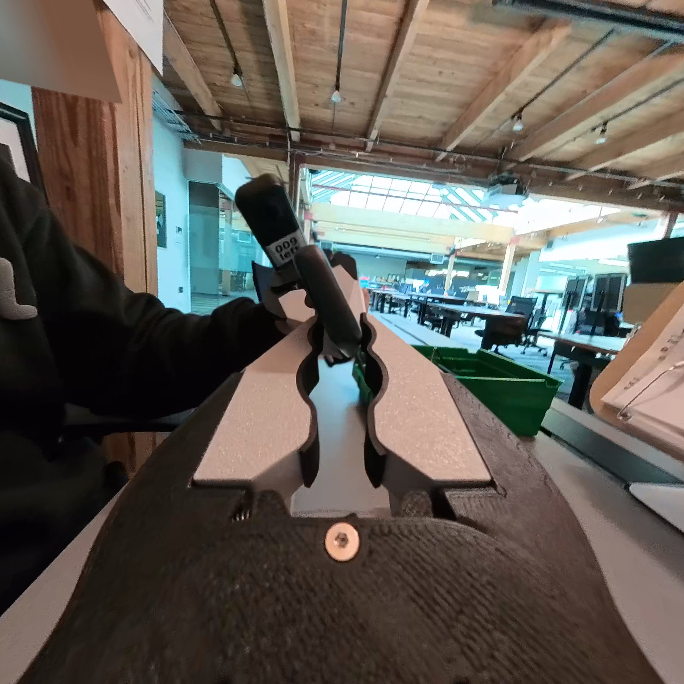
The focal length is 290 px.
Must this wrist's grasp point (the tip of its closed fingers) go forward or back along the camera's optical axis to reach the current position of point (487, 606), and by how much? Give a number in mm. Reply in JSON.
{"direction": "back", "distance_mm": 110}

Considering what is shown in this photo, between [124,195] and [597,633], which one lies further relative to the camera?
[124,195]

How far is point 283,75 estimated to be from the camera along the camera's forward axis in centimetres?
328.5

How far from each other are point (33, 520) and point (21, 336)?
0.551 ft

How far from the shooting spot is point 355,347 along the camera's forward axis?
0.108 m

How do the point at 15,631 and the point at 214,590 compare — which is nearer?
the point at 214,590

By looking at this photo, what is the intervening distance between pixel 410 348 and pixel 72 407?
1.725 ft

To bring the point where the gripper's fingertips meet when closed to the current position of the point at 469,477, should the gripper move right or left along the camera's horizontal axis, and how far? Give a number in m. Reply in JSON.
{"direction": "right", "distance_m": 0.028}

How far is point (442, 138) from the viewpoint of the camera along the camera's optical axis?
4814mm

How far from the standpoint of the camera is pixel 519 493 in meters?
0.061

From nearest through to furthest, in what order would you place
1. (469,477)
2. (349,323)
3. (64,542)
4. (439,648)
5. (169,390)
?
(439,648)
(469,477)
(349,323)
(64,542)
(169,390)

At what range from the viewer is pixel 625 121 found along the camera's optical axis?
3912 millimetres

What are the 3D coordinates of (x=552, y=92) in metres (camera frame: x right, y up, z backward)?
(2.578, 3.064, -3.523)

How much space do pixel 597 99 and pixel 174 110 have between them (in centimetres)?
541.8

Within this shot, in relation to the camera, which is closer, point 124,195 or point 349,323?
point 349,323

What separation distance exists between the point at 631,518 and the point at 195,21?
15.954 ft

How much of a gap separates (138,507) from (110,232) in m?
0.894

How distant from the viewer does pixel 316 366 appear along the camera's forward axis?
0.106 m

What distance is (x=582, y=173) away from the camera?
15.652ft

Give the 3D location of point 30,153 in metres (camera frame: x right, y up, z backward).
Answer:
(-0.644, 0.390, -0.594)

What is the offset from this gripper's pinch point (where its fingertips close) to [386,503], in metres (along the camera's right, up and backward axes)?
(0.046, -0.183, -0.146)

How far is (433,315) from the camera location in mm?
4992

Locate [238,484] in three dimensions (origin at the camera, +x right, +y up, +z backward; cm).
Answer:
(-2.3, -3.1, -6.3)

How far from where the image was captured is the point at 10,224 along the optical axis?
280mm

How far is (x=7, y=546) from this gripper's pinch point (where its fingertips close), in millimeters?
288

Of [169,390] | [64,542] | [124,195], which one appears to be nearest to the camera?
[64,542]

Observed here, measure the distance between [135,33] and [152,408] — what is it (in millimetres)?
929
